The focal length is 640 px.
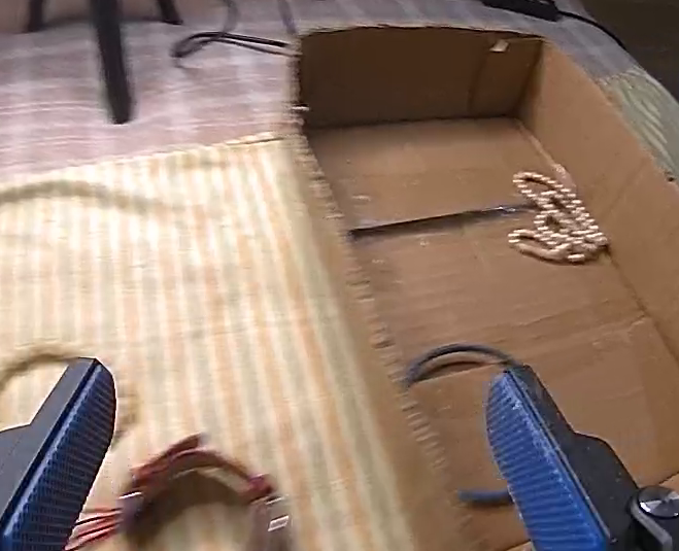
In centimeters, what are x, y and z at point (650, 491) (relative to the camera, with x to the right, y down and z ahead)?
(4.5, 3.2, 8.0)

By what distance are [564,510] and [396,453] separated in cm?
14.6

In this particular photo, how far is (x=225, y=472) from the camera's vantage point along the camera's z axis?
0.759 ft

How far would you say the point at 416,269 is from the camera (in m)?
0.30

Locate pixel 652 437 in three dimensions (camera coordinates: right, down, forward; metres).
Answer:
(0.143, 0.076, 0.259)

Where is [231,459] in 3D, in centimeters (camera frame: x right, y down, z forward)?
(-3.8, 6.6, 21.8)

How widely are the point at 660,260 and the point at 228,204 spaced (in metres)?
0.22

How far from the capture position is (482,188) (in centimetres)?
34.0

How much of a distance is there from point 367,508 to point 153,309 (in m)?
0.12

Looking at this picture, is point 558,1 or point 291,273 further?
point 558,1

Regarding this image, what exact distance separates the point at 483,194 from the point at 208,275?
0.504 ft

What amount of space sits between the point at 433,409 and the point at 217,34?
289mm

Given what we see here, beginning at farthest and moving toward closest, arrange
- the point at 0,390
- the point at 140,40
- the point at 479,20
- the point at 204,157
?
the point at 479,20 → the point at 140,40 → the point at 204,157 → the point at 0,390

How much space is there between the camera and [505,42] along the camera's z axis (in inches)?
13.54

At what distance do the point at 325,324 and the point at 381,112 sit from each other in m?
0.14

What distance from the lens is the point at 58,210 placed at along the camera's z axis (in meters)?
0.29

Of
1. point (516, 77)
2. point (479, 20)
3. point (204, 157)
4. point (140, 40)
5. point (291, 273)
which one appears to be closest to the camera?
point (291, 273)

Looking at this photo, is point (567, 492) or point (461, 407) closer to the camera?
point (567, 492)

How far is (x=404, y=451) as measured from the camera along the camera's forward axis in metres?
0.21

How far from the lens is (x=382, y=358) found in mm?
205

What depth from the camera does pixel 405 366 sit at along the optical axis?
10.54 inches

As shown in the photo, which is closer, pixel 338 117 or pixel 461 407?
pixel 461 407

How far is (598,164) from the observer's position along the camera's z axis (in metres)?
0.33
